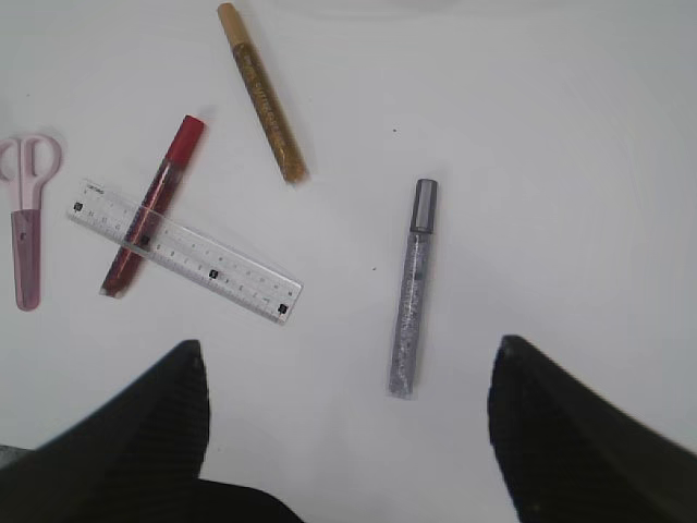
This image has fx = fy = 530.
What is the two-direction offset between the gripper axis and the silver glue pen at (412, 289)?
1.6 in to the right; 3.2 in down.
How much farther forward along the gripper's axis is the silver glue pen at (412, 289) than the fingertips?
About 6.8 in.
